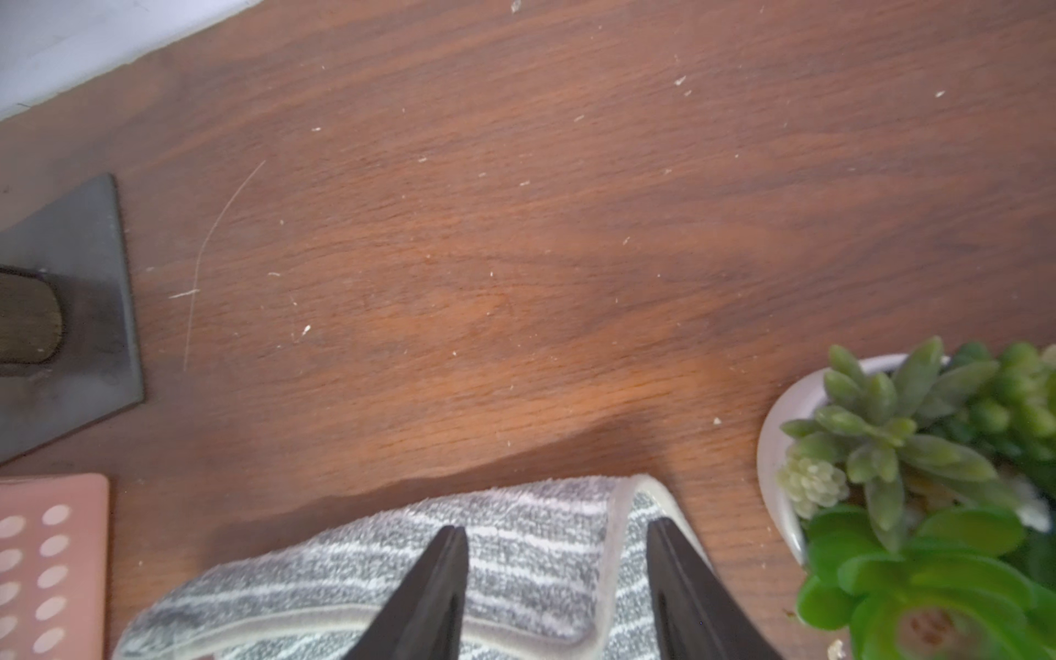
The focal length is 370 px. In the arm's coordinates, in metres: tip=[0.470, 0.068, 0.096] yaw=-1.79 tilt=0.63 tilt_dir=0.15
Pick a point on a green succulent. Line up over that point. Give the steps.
Green succulent: pixel (874, 589)
Where the gripper would land: (573, 485)
Error right in the image ~ 0.079 m
Error up in the image ~ -0.007 m
Image right, in the arm's axes = (cos(yaw), sin(yaw)) = (cos(-1.79), sin(-1.79)) = (-0.217, -0.976)
Image up, in the arm's axes = (-sin(yaw), cos(yaw)) = (0.976, -0.217)
Move = error right * image right + error up * image up = 0.079 * (-0.217, -0.976) + (-0.007) * (0.976, -0.217) = (-0.024, -0.076) m
Goal = tip + move = (0.470, 0.068) + (-0.024, -0.076) = (0.446, -0.008) m
Distance to move = sqrt((-0.024)**2 + (-0.076)**2) = 0.080 m
Lined up already (within 0.02 m)? 0.080 >= 0.02, so no
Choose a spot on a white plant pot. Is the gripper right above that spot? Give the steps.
White plant pot: pixel (804, 397)
Where the gripper would land: (573, 485)
Error right in the image ~ 0.081 m
Error up in the image ~ 0.035 m
Image right, in the arm's axes = (cos(yaw), sin(yaw)) = (cos(-1.79), sin(-1.79)) = (-0.217, -0.976)
Image up, in the arm's axes = (-sin(yaw), cos(yaw)) = (0.976, -0.217)
Move = error right * image right + error up * image up = 0.081 * (-0.217, -0.976) + 0.035 * (0.976, -0.217) = (0.017, -0.087) m
Goal = tip + move = (0.470, 0.068) + (0.017, -0.087) = (0.487, -0.019) m
Distance to move = sqrt(0.017**2 + (-0.087)**2) = 0.089 m
Lined up (within 0.02 m)? 0.089 >= 0.02, so no
